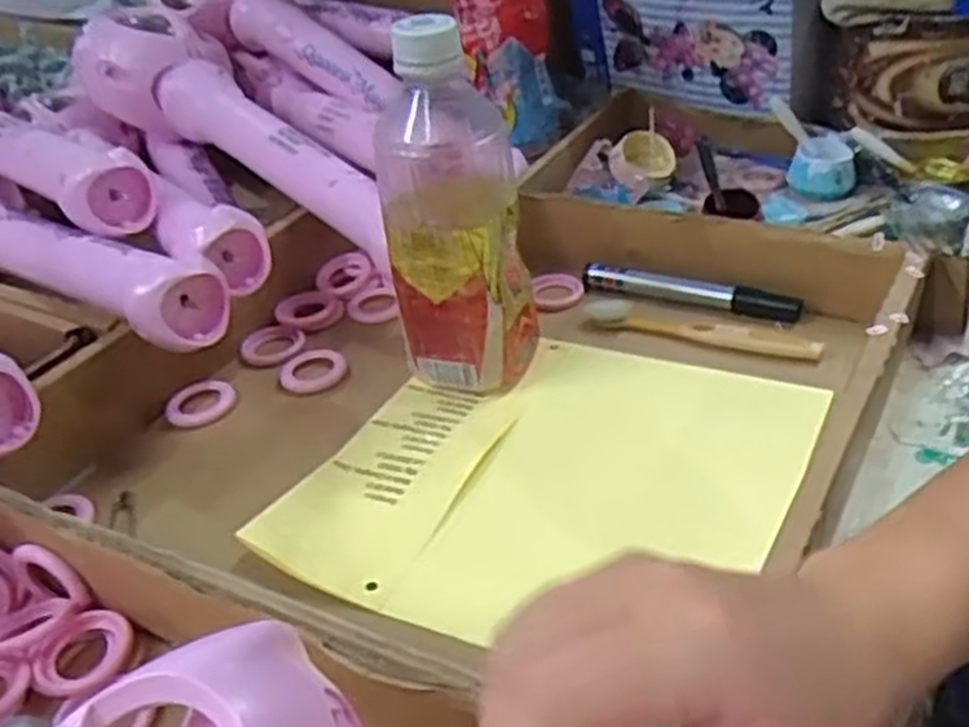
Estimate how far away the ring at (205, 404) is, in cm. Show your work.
Edge pixels: (166, 421), (234, 389)
True span across the view: about 4.2 cm
Span in pixels = sqrt((234 - 166)^2 + (421 - 389)^2) = 75 px
Focal length: about 910 px
Distance from the camera = focal length * true span / span in pixels = 910 * 4.2 / 75 = 51.0 cm
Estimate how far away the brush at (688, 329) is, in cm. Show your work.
Edge pixels: (582, 310), (823, 351)
True span across the view: about 14.1 cm
Span in pixels = sqrt((823 - 582)^2 + (351 - 310)^2) = 244 px
Distance from the camera = focal length * true span / span in pixels = 910 * 14.1 / 244 = 52.6 cm
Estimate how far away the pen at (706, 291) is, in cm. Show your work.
Edge pixels: (582, 275), (803, 311)
True span across the view: about 13.6 cm
Span in pixels = sqrt((803 - 582)^2 + (311 - 275)^2) = 224 px
Distance from the camera = focal length * true span / span in pixels = 910 * 13.6 / 224 = 55.2 cm
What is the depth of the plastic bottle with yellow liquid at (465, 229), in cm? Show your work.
Edge pixels: (423, 14), (481, 396)
True span across the view: about 19.7 cm
Span in pixels = sqrt((481 - 423)^2 + (396 - 14)^2) = 386 px
Distance from the camera = focal length * true span / span in pixels = 910 * 19.7 / 386 = 46.4 cm
